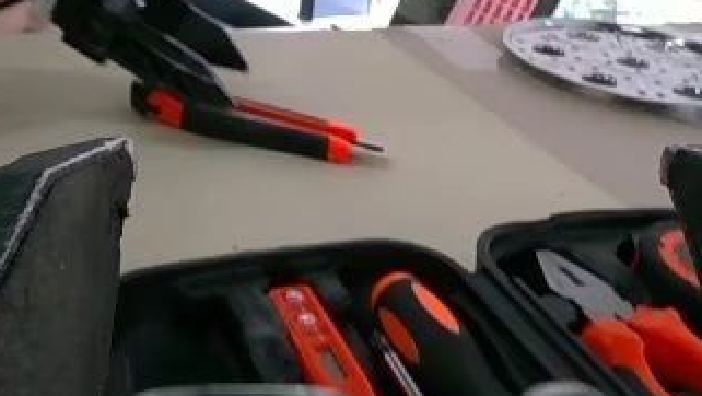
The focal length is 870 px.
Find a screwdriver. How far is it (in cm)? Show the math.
Position in the image: (425, 331)
Endpoints: (417, 382), (474, 342)
Size in pixels = √((474 - 417)² + (382 - 342)²) = 70 px
True size ≈ 2.4 cm
Distance = focal length · true size / size in pixels = 870 · 2.4 / 70 = 29.8 cm
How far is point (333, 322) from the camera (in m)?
0.311
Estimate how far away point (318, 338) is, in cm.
29.4
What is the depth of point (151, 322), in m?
0.308
